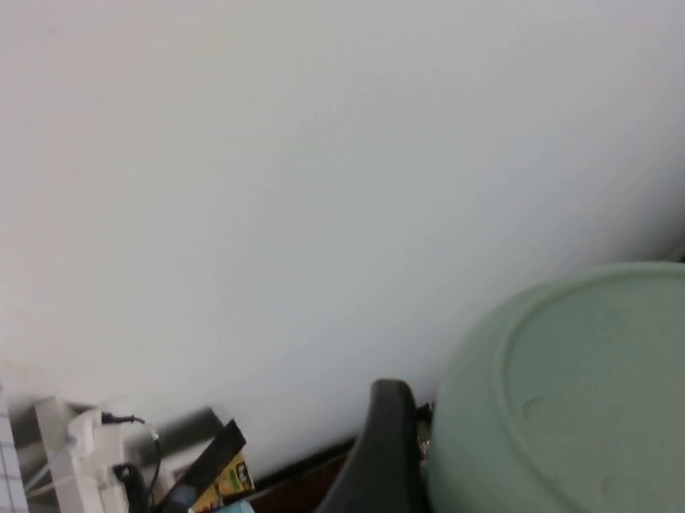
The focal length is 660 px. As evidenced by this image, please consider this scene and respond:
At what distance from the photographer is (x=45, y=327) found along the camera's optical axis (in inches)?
30.74

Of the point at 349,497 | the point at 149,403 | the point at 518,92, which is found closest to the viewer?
the point at 349,497

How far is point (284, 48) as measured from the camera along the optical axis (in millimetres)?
569

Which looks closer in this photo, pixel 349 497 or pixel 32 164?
pixel 349 497

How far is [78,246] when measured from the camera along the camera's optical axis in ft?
2.22

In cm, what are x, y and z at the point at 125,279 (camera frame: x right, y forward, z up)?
(-24.8, 76.4, -2.7)

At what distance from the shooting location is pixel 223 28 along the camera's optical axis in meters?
0.53

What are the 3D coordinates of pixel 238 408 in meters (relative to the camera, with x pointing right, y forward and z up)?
(-0.203, 1.304, -0.299)

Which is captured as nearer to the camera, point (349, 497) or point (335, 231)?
point (349, 497)

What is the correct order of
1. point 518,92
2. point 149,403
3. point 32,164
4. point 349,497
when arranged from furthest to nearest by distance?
point 149,403 → point 518,92 → point 32,164 → point 349,497

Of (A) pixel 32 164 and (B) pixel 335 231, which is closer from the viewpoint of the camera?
(A) pixel 32 164

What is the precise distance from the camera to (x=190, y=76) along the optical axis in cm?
55.2

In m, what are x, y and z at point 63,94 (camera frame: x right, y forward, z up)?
(-0.213, 0.517, 0.124)

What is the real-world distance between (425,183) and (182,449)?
34.24 inches

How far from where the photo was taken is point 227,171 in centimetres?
67.3

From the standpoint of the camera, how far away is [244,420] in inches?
54.46

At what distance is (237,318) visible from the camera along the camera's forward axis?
973 mm

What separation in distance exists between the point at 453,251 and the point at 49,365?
0.63 metres

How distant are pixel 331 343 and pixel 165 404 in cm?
30.8

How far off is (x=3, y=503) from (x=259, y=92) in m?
0.50

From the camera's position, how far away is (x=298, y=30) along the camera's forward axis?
1.837ft

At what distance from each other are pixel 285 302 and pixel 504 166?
1.220 ft

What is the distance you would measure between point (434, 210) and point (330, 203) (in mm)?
198
